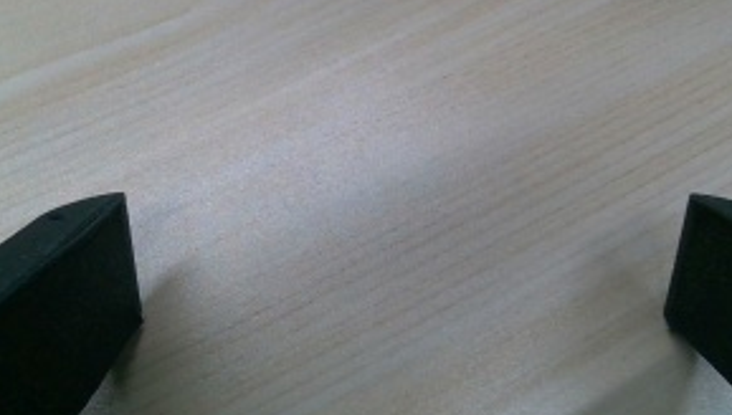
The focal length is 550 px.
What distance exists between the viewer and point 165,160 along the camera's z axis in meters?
0.154

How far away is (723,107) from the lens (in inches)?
6.55

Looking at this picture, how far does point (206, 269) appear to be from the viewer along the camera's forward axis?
0.464 feet

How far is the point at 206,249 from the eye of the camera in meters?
0.144

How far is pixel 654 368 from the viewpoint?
0.134 m
